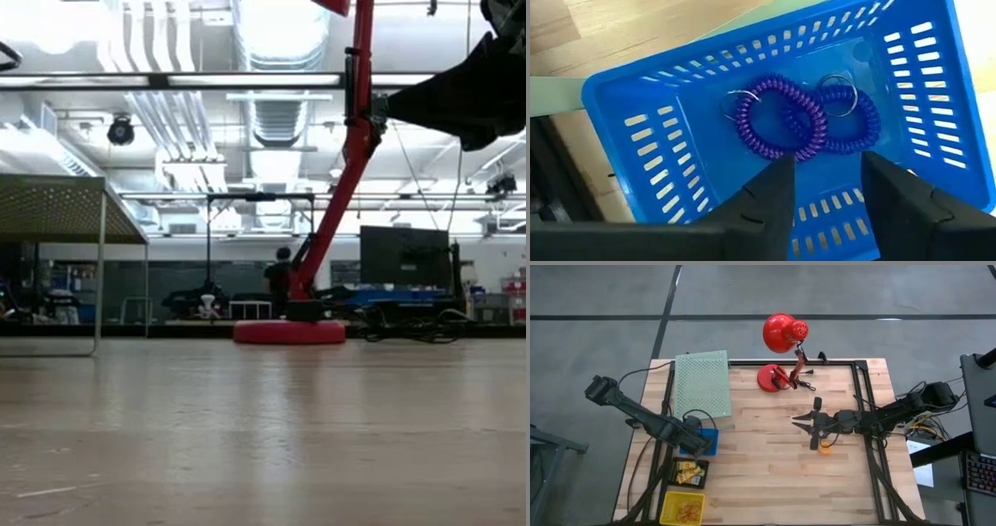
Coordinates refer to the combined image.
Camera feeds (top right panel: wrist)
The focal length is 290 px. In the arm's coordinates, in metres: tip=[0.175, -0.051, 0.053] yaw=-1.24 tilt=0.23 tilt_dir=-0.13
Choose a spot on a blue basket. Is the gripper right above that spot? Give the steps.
Blue basket: pixel (934, 82)
Going straight down, the gripper lands at: (812, 132)
Offset right in the image: about 0.056 m
Offset up in the image: about 0.028 m
Image right, in the arm's axes = (cos(yaw), sin(yaw)) = (cos(-1.24), sin(-1.24)) = (0.325, -0.946)
Image up, in the arm's axes = (-sin(yaw), cos(yaw)) = (0.946, 0.325)
Move = offset right * image right + offset up * image up = 0.056 * (0.325, -0.946) + 0.028 * (0.946, 0.325) = (0.045, -0.044) m
New position = tip + move = (0.175, -0.051) + (0.045, -0.044) = (0.220, -0.095) m
Distance to move = sqrt(0.045^2 + (-0.044)^2) = 0.063 m
Lined up (within 0.02 m)? 0.063 >= 0.02, so no
